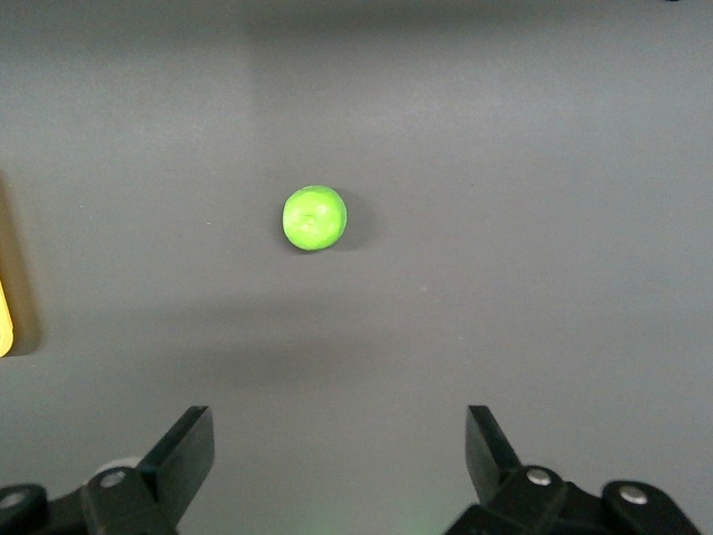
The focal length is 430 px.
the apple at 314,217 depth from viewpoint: 0.481 m
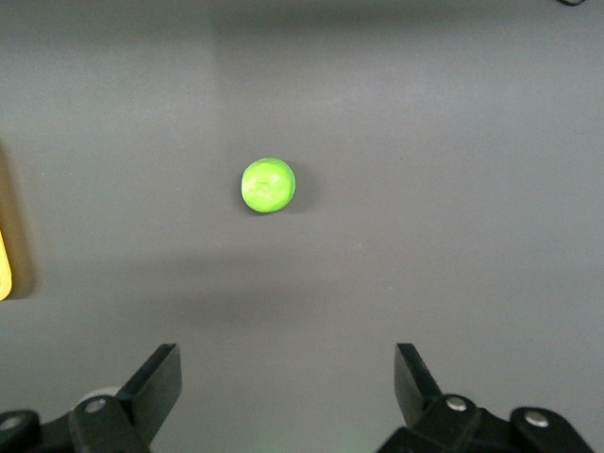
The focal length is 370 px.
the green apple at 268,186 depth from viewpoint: 0.484 m
